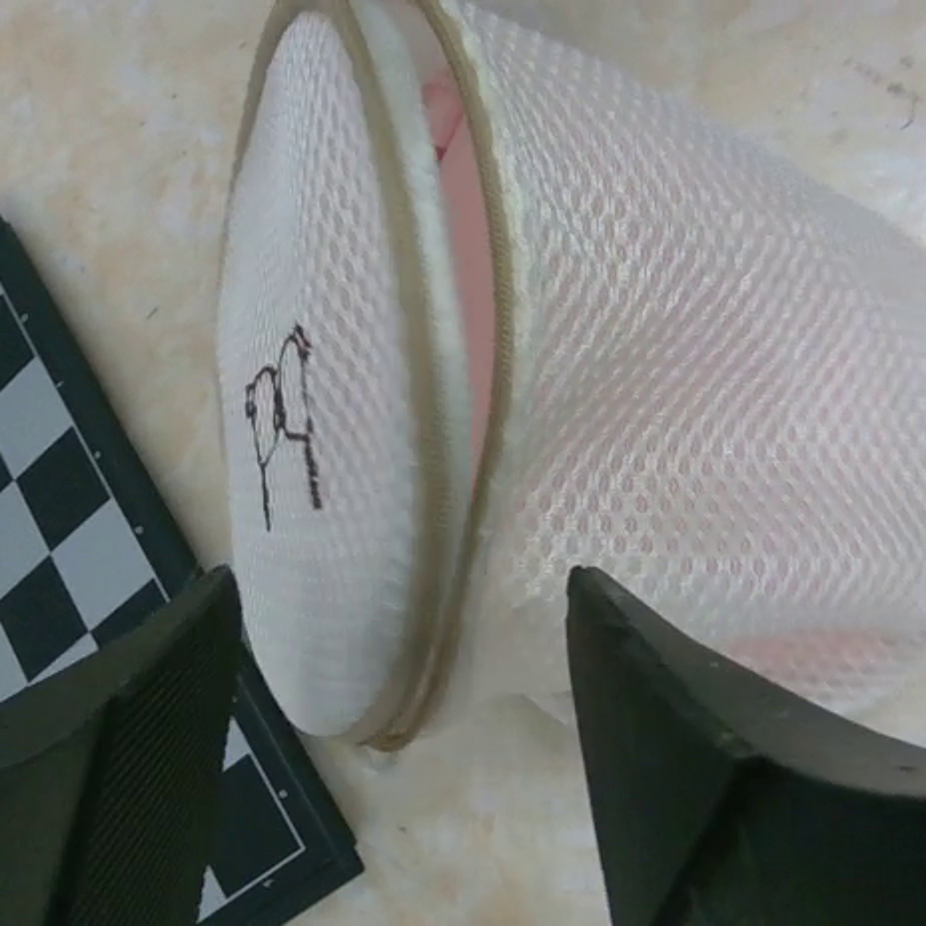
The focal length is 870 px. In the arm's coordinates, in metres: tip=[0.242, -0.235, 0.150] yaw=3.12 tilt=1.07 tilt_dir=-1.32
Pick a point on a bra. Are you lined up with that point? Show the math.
Bra: at (467, 280)
Going straight down, the gripper lands at: (405, 591)
Gap right in the picture ≈ 0.018 m
Gap up in the picture ≈ 0.048 m
Picture right, in the arm's axes = (cos(yaw), sin(yaw)) = (cos(3.12), sin(3.12)) = (-1.000, 0.022)
Picture up, in the arm's axes = (-sin(yaw), cos(yaw)) = (-0.022, -1.000)
Move = gap right * picture right + gap up * picture up = 0.018 * (-1.000, 0.022) + 0.048 * (-0.022, -1.000) = (-0.019, -0.048) m
New position = tip + move = (0.242, -0.235) + (-0.019, -0.048) = (0.223, -0.283) m
Length of the move = sqrt((-0.019)^2 + (-0.048)^2) = 0.052 m
Lined up (within 0.02 m)? 0.052 >= 0.02, so no
